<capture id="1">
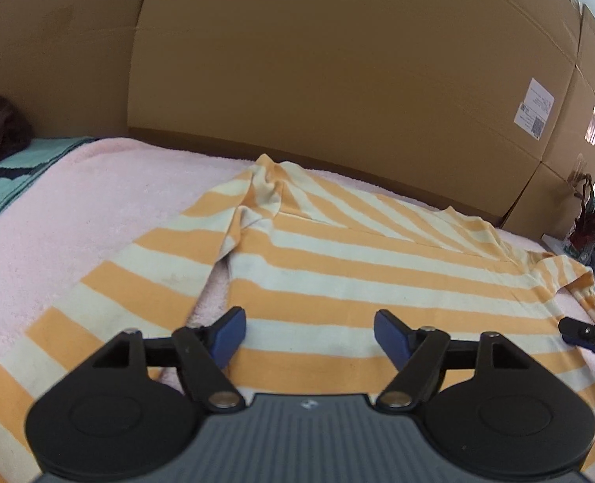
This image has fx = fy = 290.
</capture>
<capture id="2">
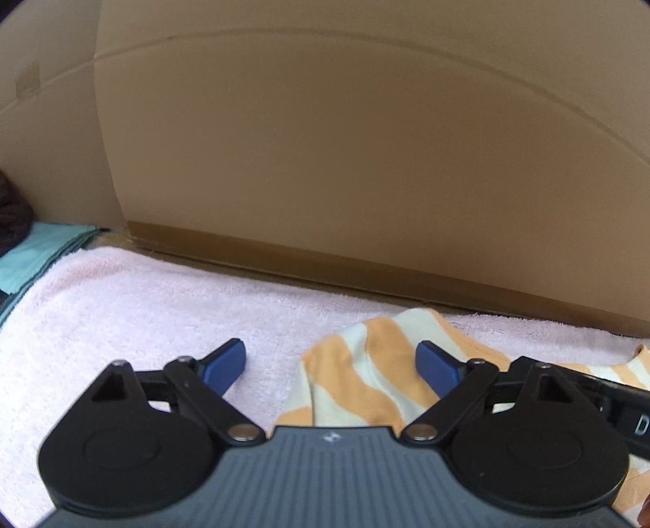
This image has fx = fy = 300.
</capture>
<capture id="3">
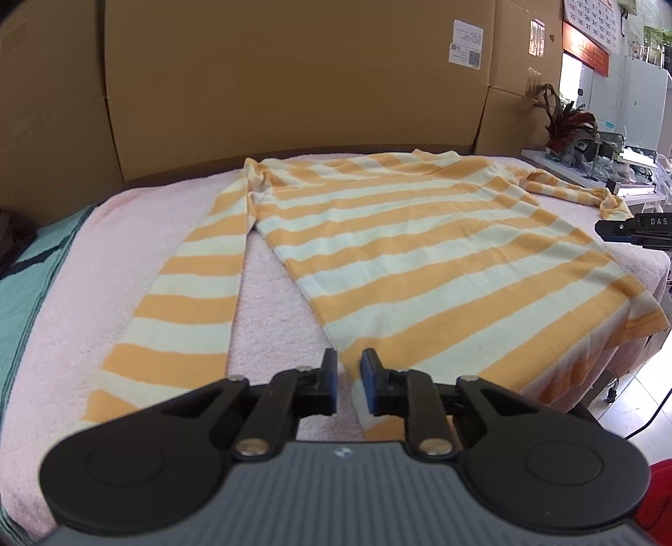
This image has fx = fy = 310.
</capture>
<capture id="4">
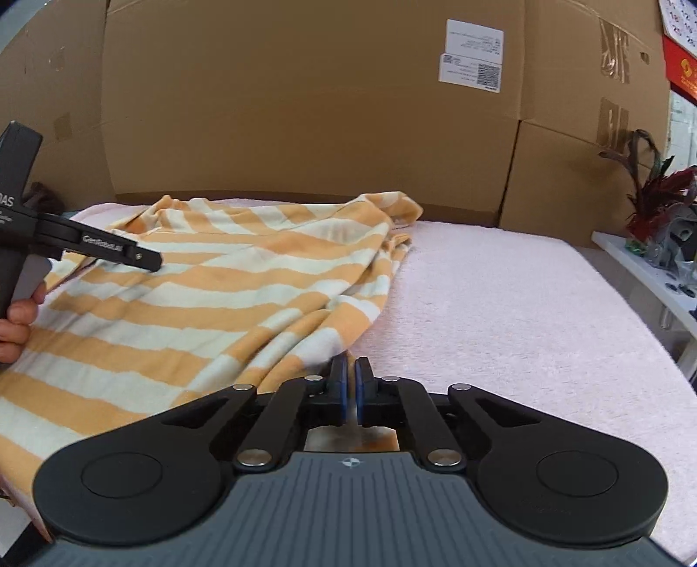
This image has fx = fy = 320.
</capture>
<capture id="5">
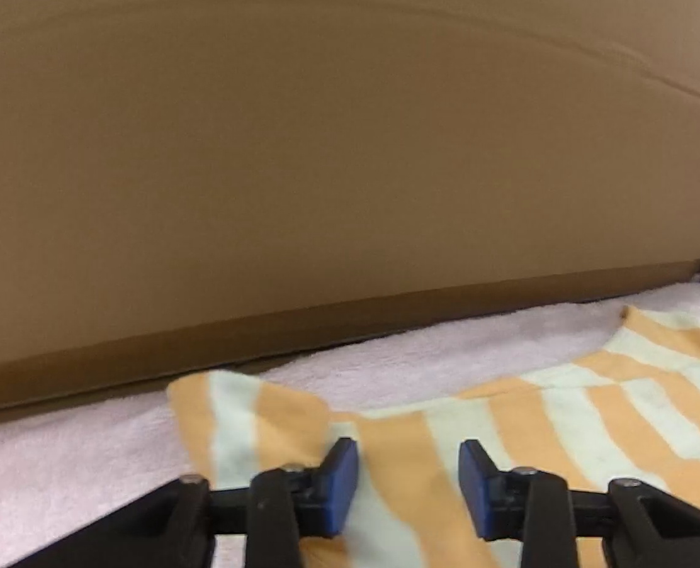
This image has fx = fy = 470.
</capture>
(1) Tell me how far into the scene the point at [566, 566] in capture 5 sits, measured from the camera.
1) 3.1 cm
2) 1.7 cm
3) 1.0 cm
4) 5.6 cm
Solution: 4
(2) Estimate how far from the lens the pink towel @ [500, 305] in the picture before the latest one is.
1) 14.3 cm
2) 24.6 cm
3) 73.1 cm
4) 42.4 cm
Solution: 2
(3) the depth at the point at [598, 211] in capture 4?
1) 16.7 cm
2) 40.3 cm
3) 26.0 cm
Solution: 2
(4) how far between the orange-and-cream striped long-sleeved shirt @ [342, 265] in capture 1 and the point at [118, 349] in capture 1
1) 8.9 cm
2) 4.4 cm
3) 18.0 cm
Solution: 3
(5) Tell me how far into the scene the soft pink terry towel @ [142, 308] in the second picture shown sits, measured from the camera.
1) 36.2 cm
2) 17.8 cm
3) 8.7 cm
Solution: 2
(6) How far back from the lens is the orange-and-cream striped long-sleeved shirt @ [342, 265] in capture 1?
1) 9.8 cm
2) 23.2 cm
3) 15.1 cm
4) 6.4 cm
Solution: 2
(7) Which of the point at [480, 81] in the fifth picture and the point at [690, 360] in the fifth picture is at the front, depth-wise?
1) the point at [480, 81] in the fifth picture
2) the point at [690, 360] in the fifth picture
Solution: 1
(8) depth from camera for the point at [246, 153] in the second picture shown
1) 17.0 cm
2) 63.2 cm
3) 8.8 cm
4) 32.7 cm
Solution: 1
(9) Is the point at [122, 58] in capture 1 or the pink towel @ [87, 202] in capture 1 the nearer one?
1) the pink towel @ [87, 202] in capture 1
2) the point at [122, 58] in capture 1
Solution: 1
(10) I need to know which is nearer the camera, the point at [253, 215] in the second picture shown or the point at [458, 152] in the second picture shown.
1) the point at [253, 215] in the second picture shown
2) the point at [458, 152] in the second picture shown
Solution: 2
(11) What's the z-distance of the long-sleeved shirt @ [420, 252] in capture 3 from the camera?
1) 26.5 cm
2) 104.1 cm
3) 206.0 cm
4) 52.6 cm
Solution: 1
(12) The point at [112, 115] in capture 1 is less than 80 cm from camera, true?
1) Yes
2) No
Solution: 1
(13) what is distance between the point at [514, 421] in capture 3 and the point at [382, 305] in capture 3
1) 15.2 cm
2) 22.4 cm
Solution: 1
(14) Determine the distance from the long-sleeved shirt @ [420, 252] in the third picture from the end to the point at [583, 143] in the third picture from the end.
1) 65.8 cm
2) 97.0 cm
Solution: 1
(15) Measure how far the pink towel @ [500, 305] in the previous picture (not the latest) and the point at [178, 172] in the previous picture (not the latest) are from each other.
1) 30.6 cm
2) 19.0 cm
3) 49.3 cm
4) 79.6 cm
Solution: 3
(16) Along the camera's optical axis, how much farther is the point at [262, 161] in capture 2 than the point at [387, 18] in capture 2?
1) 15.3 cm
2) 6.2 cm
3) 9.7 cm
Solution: 2
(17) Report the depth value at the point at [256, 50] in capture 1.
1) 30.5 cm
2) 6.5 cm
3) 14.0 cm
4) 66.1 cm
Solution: 1
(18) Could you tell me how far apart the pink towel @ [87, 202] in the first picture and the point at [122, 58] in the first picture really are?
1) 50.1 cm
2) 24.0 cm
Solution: 2
